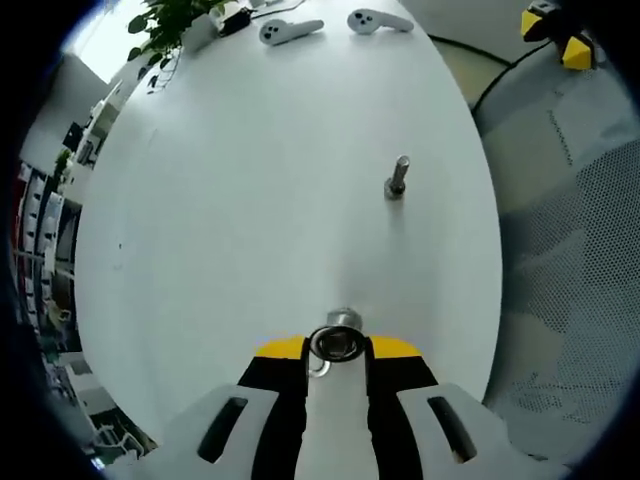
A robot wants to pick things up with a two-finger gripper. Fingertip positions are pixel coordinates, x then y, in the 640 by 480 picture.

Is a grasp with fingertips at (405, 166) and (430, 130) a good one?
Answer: No

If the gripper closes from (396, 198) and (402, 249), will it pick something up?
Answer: No

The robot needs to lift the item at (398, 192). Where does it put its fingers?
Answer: [[372, 172], [422, 181]]

